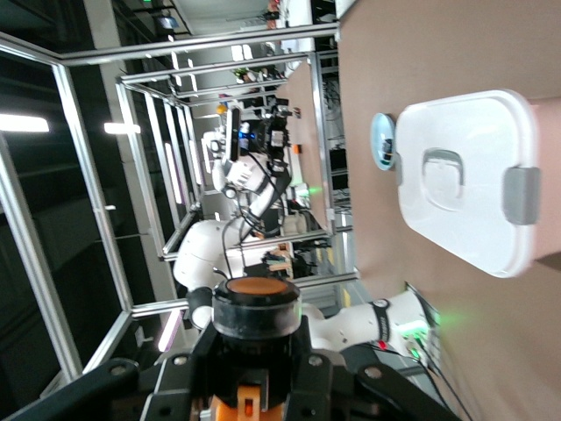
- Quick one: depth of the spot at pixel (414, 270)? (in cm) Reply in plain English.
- In camera coordinates, the spot at pixel (414, 270) has a depth of 104.6 centimetres.
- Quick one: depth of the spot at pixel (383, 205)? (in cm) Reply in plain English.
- In camera coordinates, the spot at pixel (383, 205) has a depth of 122.1 centimetres.
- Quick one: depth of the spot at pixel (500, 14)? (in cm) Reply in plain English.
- In camera coordinates, the spot at pixel (500, 14) has a depth of 55.9 centimetres.
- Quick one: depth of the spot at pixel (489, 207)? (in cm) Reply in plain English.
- In camera coordinates, the spot at pixel (489, 207) has a depth of 42.9 centimetres.
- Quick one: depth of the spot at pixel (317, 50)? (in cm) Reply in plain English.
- In camera coordinates, the spot at pixel (317, 50) has a depth of 211.9 centimetres.
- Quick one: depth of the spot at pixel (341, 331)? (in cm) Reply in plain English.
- In camera coordinates, the spot at pixel (341, 331) has a depth of 92.7 centimetres.
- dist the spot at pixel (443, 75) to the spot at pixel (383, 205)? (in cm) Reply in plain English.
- Measured in 3D, the distance from the spot at pixel (443, 75) to the spot at pixel (383, 205) is 55.3 centimetres.
